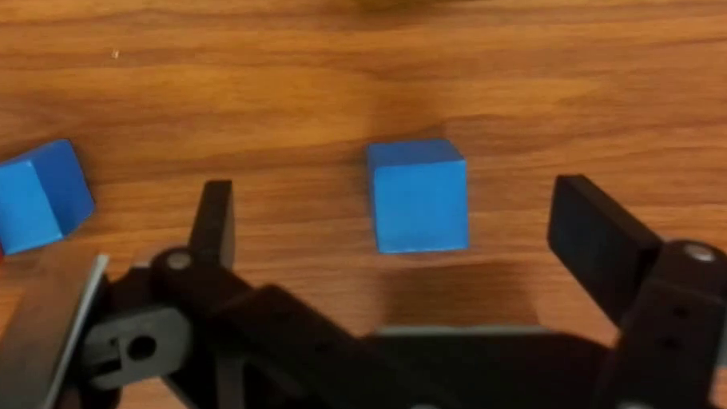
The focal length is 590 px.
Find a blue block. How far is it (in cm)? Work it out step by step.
Location: (418, 168)
Edge pixels: (370, 199), (466, 193)
Apparent span = sqrt((466 - 370)^2 + (199 - 193)^2) = 96 px
Actual span ≈ 3.0 cm
Depth = focal length * actual span / apparent span = 590 * 3.0 / 96 = 18.4 cm
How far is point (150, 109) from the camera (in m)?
0.213
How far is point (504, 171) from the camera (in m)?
0.210
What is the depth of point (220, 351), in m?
0.094
